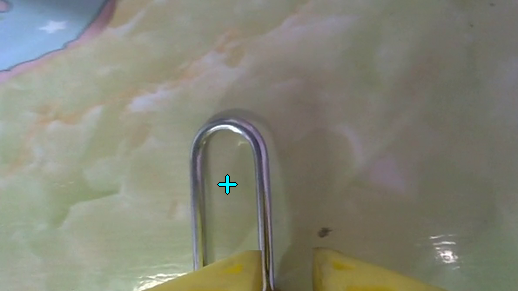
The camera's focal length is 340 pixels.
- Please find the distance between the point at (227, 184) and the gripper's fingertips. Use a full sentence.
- The distance from the fingertips to the point at (227, 184) is 0.030 m.
